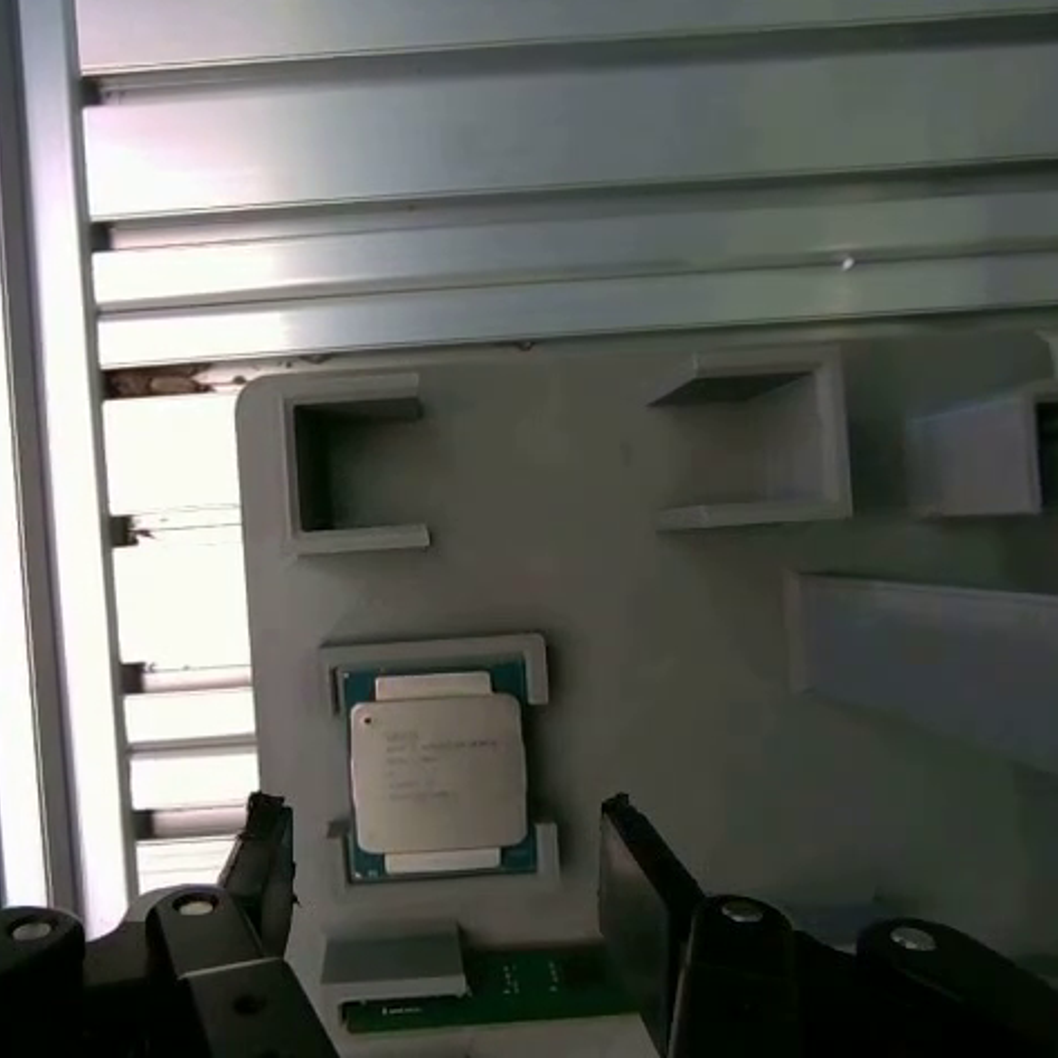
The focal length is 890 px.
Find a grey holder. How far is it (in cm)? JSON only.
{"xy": [759, 414], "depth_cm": 22.7}
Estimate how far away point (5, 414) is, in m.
0.237
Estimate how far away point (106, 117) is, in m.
0.237
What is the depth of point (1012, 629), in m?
0.149
